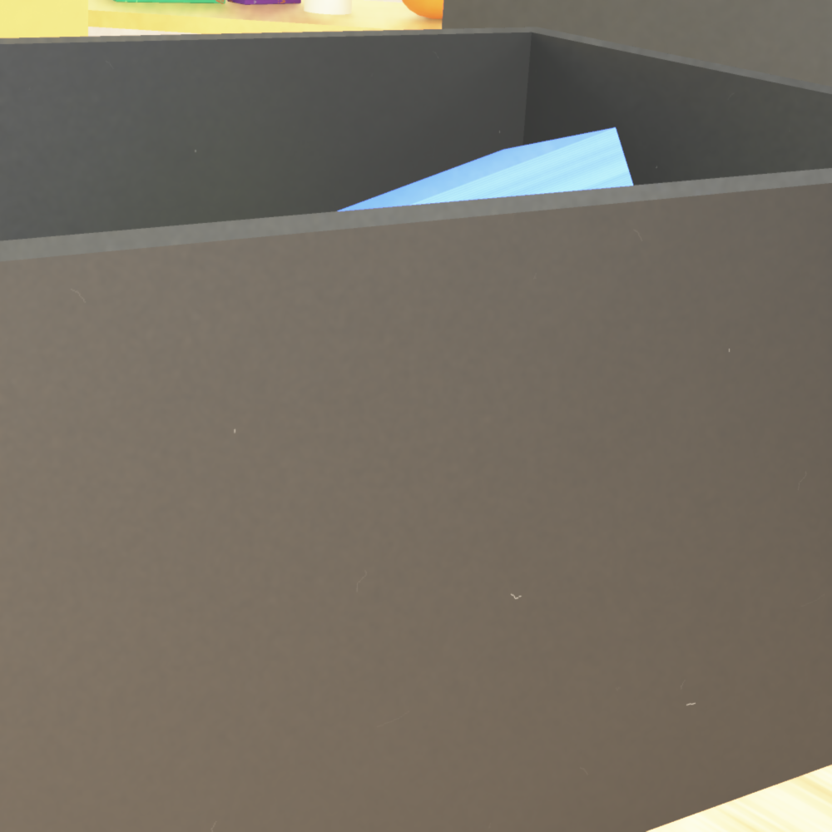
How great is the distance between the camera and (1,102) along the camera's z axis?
1.373ft

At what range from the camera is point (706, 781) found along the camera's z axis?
1.111ft

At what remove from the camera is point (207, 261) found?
242mm

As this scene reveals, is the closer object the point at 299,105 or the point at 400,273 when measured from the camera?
the point at 400,273

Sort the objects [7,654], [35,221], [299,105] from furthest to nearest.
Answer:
[299,105] → [35,221] → [7,654]

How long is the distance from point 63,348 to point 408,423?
0.194 feet

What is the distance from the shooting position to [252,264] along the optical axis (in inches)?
9.68

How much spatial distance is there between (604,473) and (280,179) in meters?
0.197

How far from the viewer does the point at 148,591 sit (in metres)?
0.252

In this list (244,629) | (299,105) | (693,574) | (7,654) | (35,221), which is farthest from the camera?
(299,105)

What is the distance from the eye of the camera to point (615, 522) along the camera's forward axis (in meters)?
0.303

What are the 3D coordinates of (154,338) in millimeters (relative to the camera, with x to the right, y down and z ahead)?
(-35, -10, 240)

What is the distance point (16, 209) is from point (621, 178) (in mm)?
162

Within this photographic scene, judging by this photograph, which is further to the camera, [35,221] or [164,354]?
[35,221]

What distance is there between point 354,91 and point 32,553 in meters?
0.259

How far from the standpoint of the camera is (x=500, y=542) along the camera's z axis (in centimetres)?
28.9

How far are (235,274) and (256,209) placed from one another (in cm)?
22.6

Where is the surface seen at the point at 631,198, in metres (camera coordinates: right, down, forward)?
(0.034, -0.035, 0.286)

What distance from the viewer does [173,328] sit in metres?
0.242

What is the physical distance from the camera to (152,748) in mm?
260

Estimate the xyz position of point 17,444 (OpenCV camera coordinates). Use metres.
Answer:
(-0.052, 0.004, 0.233)

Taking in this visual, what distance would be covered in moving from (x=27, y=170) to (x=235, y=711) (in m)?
0.201
